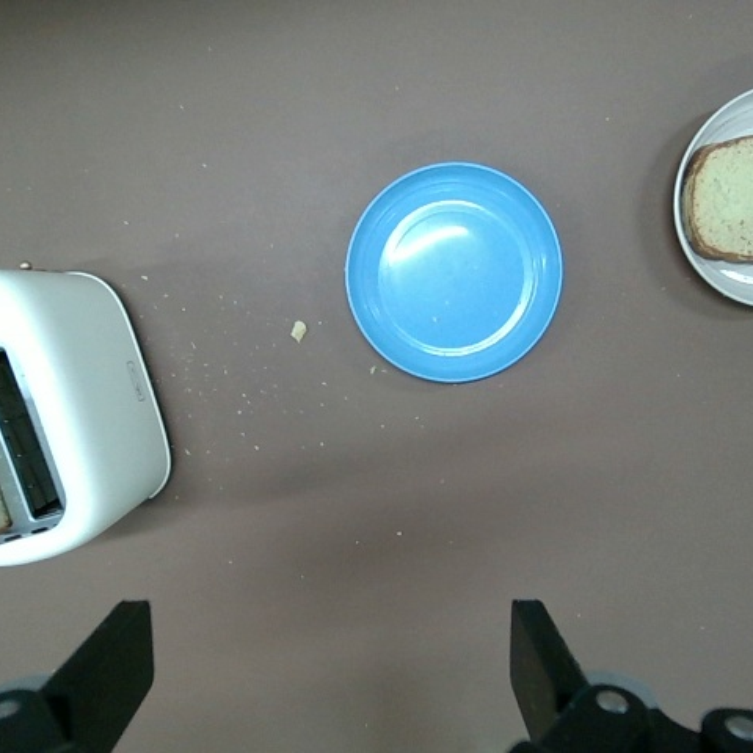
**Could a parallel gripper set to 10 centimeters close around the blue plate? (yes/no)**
no

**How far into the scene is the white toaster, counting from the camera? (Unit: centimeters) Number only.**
43.9

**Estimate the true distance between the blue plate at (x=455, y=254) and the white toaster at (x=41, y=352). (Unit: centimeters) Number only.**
35.7

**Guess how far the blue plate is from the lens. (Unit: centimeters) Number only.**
56.9

